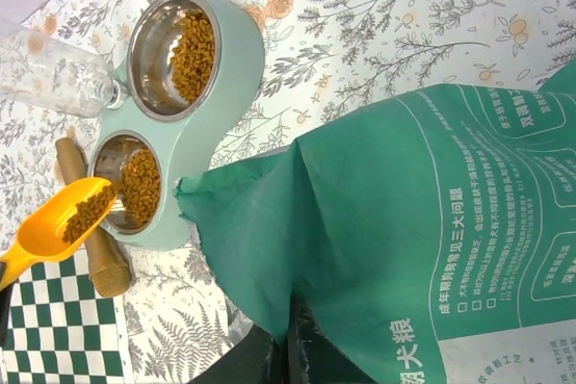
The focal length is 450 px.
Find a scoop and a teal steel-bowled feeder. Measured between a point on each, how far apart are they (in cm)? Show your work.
Scoop: at (37, 247), depth ~ 47.7 cm
Teal steel-bowled feeder: at (166, 126), depth ~ 48.7 cm
Gap across the image ~ 18.8 cm
Depth gap = 48.7 - 47.7 = 1.0 cm
Total distance = sqrt(gap across the image**2 + depth gap**2) = sqrt(18.8**2 + 1.0**2) = 18.8 cm
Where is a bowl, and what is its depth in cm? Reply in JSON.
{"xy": [157, 32], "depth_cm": 50.4}
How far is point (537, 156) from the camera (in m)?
0.177
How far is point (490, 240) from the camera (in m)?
0.161
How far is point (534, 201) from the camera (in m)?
0.163
